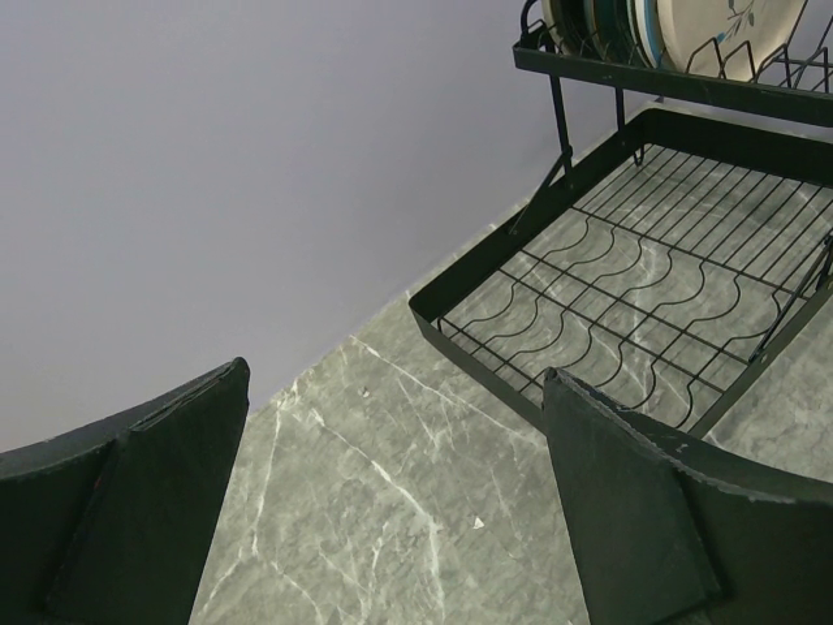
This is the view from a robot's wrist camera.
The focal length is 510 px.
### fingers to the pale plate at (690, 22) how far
approximately 33.8cm

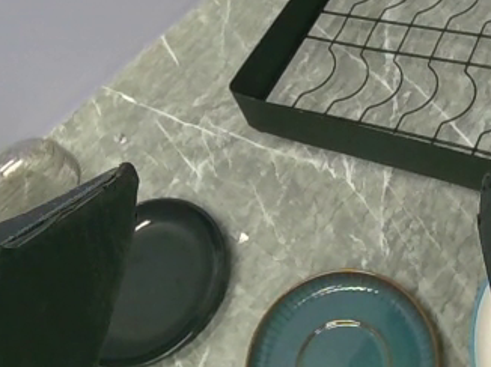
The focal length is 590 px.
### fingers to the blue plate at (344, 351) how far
approximately 32.0cm

